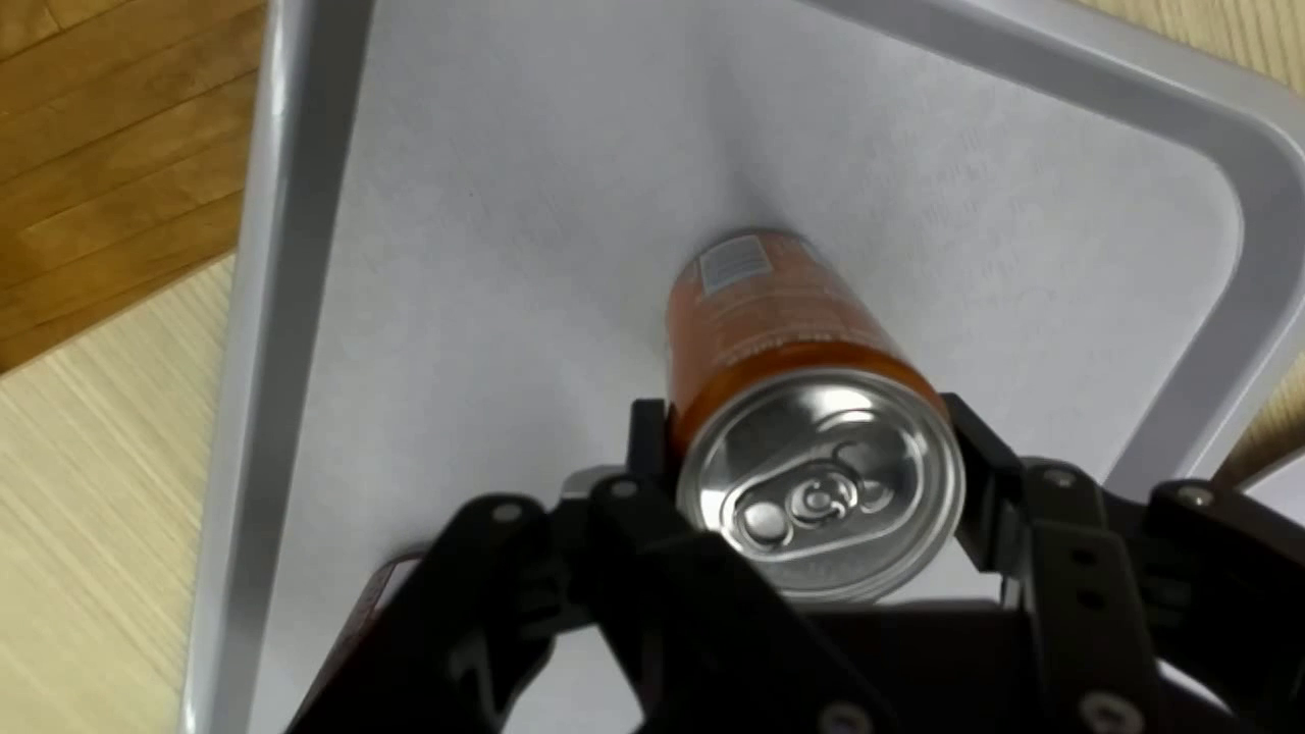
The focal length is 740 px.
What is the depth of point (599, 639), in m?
0.28
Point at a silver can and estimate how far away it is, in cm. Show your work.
Location: (822, 472)
Opposite edges: (731, 399), (932, 557)
Apparent span = √((932 − 731)² + (557 − 399)²) = 256 px
True span ≈ 5.0 cm
Distance from the camera = focal length × true span ÷ apparent span = 740 × 5.0 ÷ 256 = 14.5 cm
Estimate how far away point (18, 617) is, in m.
0.28
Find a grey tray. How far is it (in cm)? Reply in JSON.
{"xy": [1031, 166], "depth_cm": 21.7}
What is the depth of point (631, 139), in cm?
21.4
